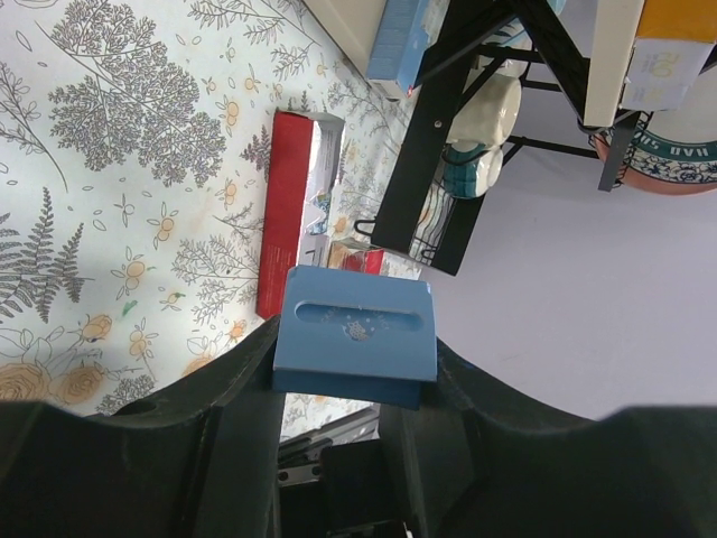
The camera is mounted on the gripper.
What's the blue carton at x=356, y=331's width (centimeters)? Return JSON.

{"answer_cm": 3.9}

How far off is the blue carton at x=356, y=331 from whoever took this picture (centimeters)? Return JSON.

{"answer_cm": 11.2}

